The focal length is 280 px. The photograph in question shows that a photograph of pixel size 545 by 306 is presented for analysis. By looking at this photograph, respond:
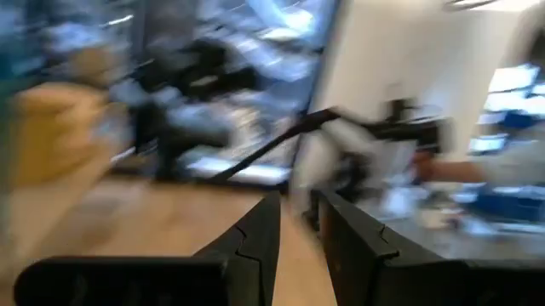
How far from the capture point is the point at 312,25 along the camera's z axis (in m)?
1.030

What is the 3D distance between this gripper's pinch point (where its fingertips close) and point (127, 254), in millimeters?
508

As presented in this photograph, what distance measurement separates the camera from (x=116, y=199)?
69.0 centimetres

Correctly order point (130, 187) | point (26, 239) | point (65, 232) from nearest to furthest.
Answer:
point (26, 239)
point (65, 232)
point (130, 187)

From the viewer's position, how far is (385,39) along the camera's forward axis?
3.860ft

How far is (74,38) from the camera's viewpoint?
0.875m

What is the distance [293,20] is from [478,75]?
0.967 meters

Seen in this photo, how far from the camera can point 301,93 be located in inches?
42.27

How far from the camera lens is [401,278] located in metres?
0.048

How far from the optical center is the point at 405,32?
1193 millimetres

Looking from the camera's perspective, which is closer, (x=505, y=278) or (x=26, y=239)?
(x=505, y=278)

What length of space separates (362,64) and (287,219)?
2.496 ft

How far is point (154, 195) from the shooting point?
2.496 ft

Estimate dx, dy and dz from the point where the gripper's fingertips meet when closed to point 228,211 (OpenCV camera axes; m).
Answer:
(-0.139, 0.136, 0.659)

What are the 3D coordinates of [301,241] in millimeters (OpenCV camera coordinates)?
(66, 217, 694)

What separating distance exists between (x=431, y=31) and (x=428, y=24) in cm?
3.6

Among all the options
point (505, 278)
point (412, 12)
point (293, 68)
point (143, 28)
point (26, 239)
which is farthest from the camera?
point (412, 12)

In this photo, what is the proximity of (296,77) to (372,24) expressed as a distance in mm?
418

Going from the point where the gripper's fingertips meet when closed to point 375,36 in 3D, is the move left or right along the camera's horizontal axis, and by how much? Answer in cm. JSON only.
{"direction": "right", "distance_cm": 41.8}

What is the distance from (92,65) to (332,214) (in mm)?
1055

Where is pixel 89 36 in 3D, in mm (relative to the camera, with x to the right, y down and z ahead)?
(-600, -386, 883)

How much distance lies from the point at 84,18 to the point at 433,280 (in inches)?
45.14

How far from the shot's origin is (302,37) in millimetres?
1038

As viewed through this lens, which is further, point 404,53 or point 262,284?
point 404,53

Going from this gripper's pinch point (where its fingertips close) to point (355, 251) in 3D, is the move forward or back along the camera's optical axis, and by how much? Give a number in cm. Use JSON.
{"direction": "back", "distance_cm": 4.2}

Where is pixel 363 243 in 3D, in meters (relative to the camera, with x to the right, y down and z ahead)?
(0.021, 0.021, 0.064)
